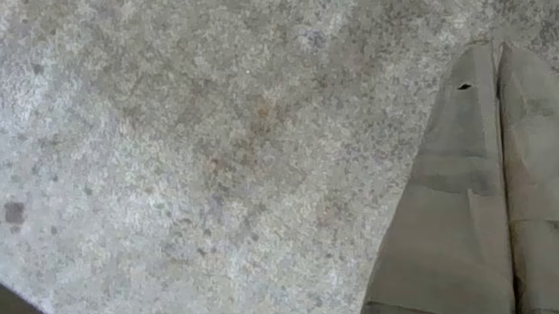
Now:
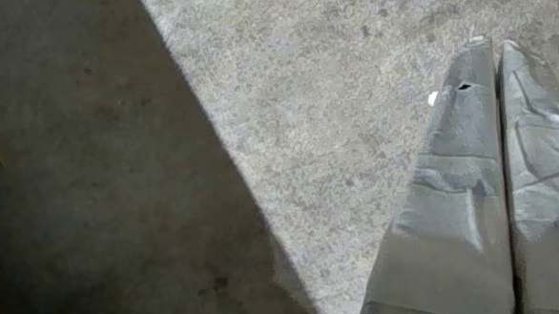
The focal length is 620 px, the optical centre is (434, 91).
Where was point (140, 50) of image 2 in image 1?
out of view
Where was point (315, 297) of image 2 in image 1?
out of view
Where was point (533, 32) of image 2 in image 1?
[335, 198]
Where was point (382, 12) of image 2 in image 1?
[206, 232]
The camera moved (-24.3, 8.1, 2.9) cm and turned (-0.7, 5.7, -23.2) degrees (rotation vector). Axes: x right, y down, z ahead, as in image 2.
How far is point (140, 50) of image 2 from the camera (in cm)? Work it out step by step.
Match in image 1: out of view, so can't triangulate
Depth ≈ 51.1 cm
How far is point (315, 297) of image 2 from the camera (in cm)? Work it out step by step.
Match in image 1: out of view, so can't triangulate
Depth ≈ 55.9 cm
